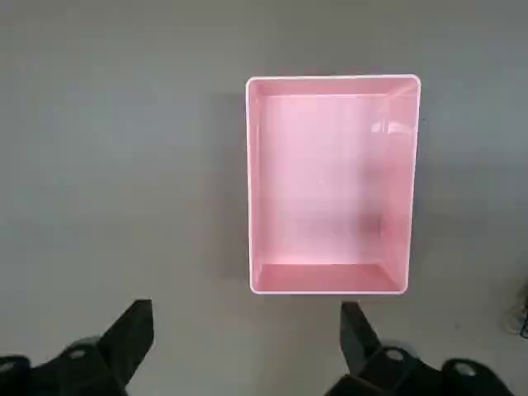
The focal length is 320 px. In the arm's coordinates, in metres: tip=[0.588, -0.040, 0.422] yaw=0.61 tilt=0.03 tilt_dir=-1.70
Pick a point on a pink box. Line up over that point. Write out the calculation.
Pink box: at (331, 186)
Where the gripper would land: (269, 196)
Gap right in the image ≈ 0.109 m
Gap up in the image ≈ 0.016 m
Image right, in the arm's axes = (cos(yaw), sin(yaw)) = (cos(0.61), sin(0.61)) = (0.820, 0.573)
Image up, in the arm's axes = (-sin(yaw), cos(yaw)) = (-0.573, 0.820)
Move = gap right × image right + gap up × image up = 0.109 × (0.820, 0.573) + 0.016 × (-0.573, 0.820) = (0.080, 0.076) m
Target = tip + move = (0.588, -0.040) + (0.080, 0.076) = (0.668, 0.036) m
Distance to move = √(0.080² + 0.076²) = 0.110 m
Already lined up (within 0.02 m)? 0.110 ≥ 0.02, so no
